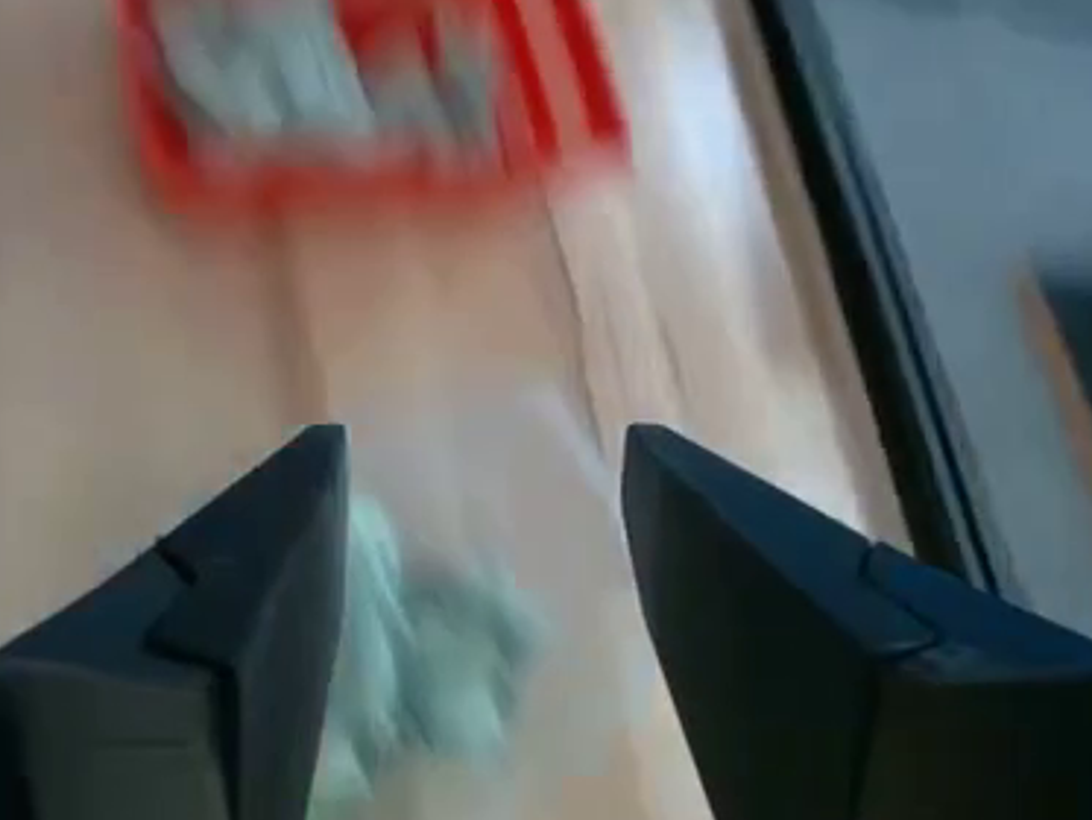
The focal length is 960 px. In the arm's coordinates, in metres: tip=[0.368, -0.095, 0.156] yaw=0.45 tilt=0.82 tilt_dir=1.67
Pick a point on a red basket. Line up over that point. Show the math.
Red basket: at (358, 51)
Going straight down, the gripper lands at: (240, 615)
Offset right in the picture ≈ 0.025 m
Offset up in the picture ≈ 0.181 m
Picture right, in the arm's axes = (cos(yaw), sin(yaw)) = (cos(0.45), sin(0.45)) = (0.900, 0.435)
Picture up, in the arm's axes = (-sin(yaw), cos(yaw)) = (-0.435, 0.900)
Move = offset right × picture right + offset up × picture up = 0.025 × (0.900, 0.435) + 0.181 × (-0.435, 0.900) = (-0.056, 0.174) m
New position = tip + move = (0.368, -0.095) + (-0.056, 0.174) = (0.312, 0.079) m
Length of the move = √((-0.056)² + 0.174²) = 0.183 m
Lined up before the move (within 0.02 m)? 0.183 ≥ 0.02, so no
